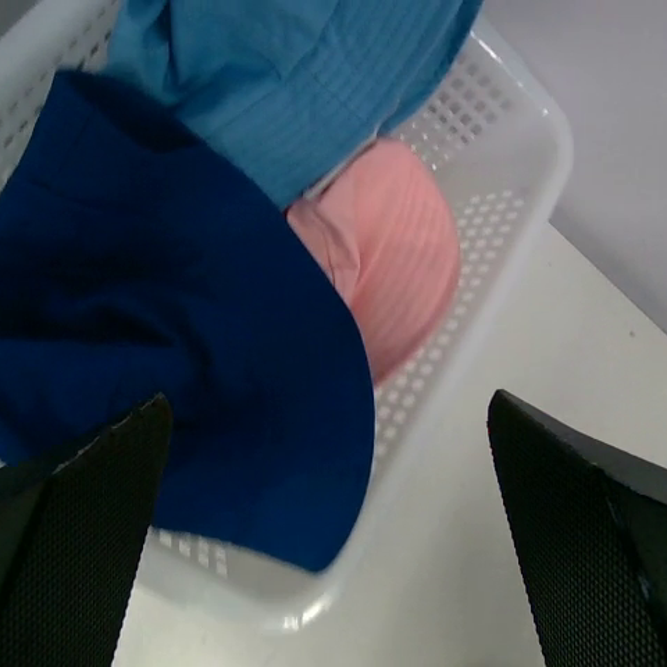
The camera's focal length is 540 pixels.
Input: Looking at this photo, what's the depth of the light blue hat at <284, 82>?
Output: 278 millimeters.
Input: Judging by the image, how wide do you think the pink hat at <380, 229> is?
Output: 85 millimeters.
